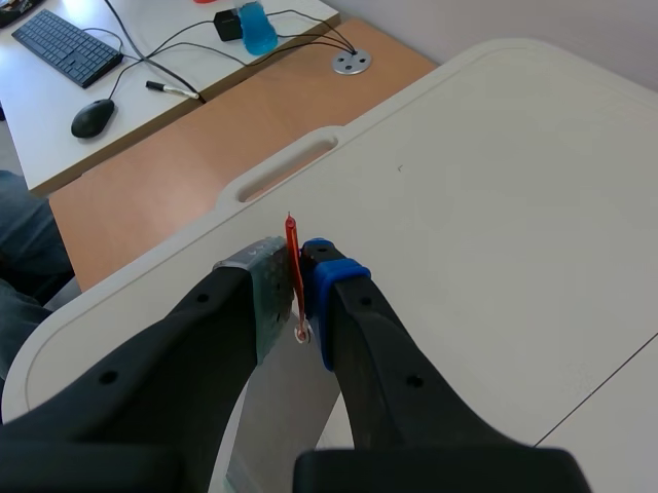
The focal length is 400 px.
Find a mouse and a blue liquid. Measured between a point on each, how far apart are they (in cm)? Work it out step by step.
Mouse: at (93, 118), depth: about 75.9 cm
Blue liquid: at (259, 35), depth: about 79.5 cm
Offset across the image: about 35.8 cm
Depth offset = 79.5 - 75.9 = 3.6 cm
Distance = sqrt(offset across the image^2 + depth offset^2) = sqrt(35.8^2 + 3.6^2) = 36.0 cm
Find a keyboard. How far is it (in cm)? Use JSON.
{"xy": [63, 45], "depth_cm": 94.0}
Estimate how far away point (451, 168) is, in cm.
32.3
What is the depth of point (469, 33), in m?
0.614
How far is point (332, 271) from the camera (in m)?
0.103
